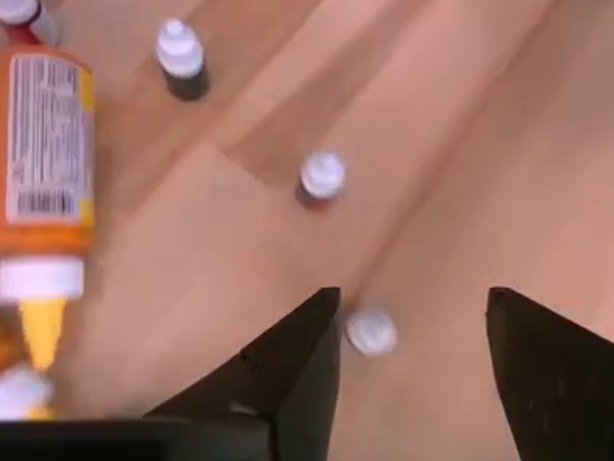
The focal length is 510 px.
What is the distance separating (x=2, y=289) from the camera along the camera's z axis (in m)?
0.199

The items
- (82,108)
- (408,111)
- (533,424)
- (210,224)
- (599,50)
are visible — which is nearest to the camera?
(533,424)

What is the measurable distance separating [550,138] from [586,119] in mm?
28

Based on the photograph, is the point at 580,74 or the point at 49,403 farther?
the point at 580,74

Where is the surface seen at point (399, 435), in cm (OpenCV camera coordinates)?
(4.2, 9.3, 22.8)

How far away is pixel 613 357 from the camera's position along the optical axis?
0.229 feet

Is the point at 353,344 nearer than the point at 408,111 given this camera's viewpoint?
Yes

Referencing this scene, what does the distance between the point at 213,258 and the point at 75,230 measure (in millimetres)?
56

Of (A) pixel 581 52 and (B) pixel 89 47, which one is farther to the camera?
(A) pixel 581 52

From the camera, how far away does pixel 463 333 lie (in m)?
0.240

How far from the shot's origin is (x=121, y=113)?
9.49 inches

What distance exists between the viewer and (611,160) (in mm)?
266

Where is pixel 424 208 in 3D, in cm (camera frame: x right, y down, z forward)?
(5.9, -1.1, 24.9)

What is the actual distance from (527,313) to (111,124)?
0.206 m

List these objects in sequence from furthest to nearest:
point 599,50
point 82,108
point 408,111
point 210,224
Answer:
point 599,50
point 408,111
point 210,224
point 82,108

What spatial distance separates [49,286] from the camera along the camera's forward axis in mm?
198

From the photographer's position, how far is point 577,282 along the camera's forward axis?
9.86 inches

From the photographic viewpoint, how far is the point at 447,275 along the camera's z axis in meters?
0.244

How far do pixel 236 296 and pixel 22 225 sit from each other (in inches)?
3.32

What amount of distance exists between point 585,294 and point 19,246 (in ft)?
0.834

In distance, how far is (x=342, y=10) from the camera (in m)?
0.263

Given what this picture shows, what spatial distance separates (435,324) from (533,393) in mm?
157

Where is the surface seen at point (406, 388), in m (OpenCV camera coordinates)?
(0.047, 0.073, 0.232)
